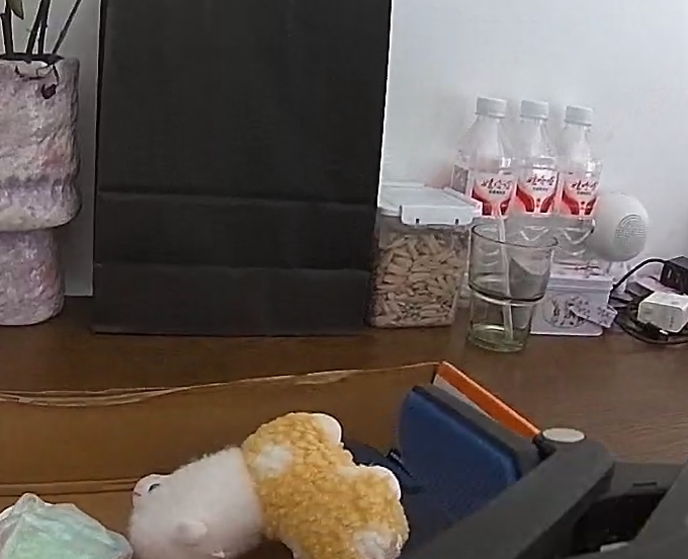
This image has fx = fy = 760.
As far as I can tell, the spot at pixel (x=481, y=301) is 72.6 centimeters from the camera.
As far as I can tell, the spot at pixel (x=198, y=155) is 64.2 centimeters from the camera.
As far as I can tell, the spot at pixel (x=303, y=363) is 65.5 centimeters from the camera.
As far as I can tell, the spot at pixel (x=591, y=283) is 77.3 centimeters from the camera.
As far as I can tell, the spot at pixel (x=324, y=509) is 34.1 centimeters from the camera.
